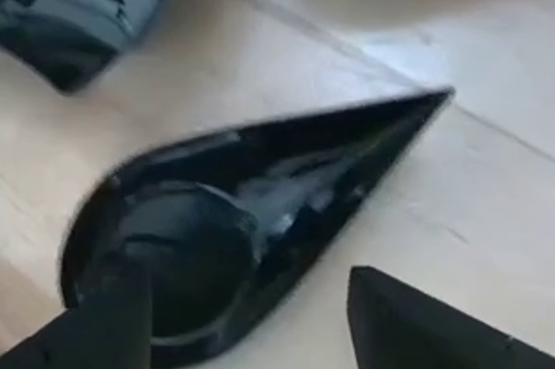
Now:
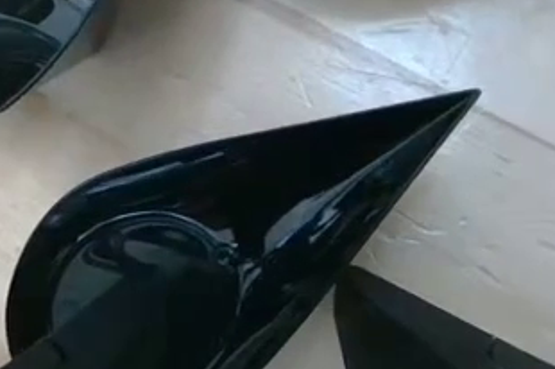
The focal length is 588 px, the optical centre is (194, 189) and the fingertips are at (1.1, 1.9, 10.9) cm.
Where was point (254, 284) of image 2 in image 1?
[267, 246]
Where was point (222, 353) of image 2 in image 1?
[236, 302]
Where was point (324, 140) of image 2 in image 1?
[329, 127]
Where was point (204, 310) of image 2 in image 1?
[224, 266]
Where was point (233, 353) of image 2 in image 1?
[246, 302]
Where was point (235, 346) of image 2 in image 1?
[248, 296]
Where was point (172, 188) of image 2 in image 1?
[204, 164]
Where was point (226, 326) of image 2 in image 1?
[241, 281]
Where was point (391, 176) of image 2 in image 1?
[383, 158]
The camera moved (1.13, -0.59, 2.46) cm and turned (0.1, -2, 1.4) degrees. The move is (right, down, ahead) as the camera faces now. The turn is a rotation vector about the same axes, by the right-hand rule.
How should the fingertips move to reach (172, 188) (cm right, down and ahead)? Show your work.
Same point in image 1: (204, 164)
Lens distortion: small
Without the rotation = (204, 164) rotated by (-0.1, 2, -1.4) degrees = (224, 165)
Parallax in x = 224 − 172 = 52 px
Pixels from centre = 224 − 194 = 30 px
Depth = (focal length × move right − pixels from centre × move ahead) ÷ parallax = (588 × 1.13 − 30 × 2.46) ÷ 52 = (664.44 − 73.8) ÷ 52 = 590.64 ÷ 52 = 11.4 cm
Right of the camera = (x − centre x) × depth ÷ focal length = (172 − 194) × 11.4 ÷ 588 = -0.4 cm
Down from the camera = (y − centre y) × depth ÷ focal length = (188 − 189) × 11.4 ÷ 588 = 0.0 cm
Offset = (right, down, depth) − fingertips = (-0.4, 0.0, 11.4) − (1.1, 1.9, 10.9) = (-1.5, -1.9, 0.5) cm
Would closing now pinch that exact spot? maybe
